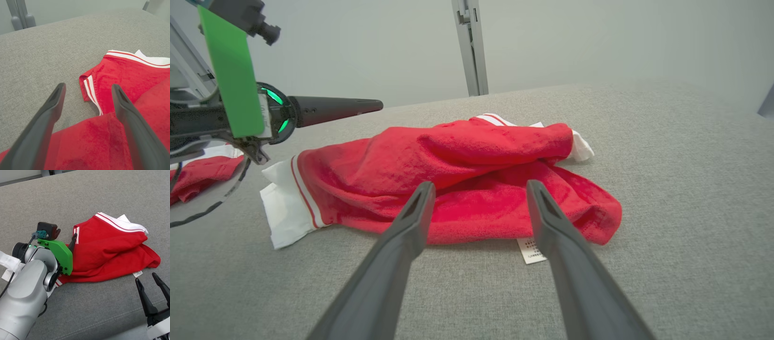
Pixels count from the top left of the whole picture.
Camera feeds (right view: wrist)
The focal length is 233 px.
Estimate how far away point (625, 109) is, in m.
0.34
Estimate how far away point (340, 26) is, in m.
0.73
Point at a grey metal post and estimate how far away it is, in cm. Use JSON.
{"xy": [470, 47], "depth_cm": 74.6}
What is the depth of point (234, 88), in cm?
14.9
